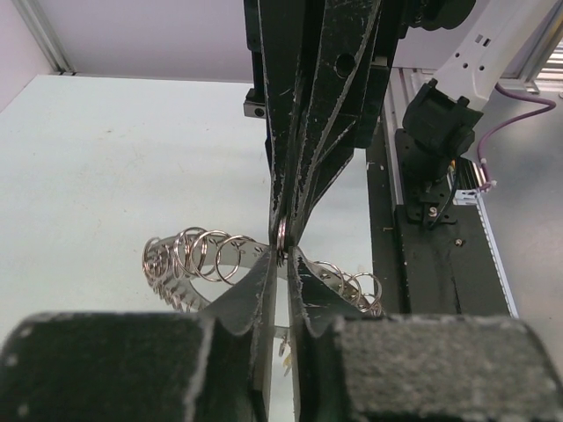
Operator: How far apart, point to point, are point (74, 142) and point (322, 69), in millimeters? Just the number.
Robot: 615
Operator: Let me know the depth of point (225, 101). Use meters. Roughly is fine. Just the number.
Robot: 0.67
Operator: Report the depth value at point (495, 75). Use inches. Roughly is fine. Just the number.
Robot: 15
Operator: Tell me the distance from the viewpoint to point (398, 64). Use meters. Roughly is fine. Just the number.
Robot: 0.73
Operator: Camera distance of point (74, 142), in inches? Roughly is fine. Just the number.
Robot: 24
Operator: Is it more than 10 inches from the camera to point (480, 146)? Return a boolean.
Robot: True
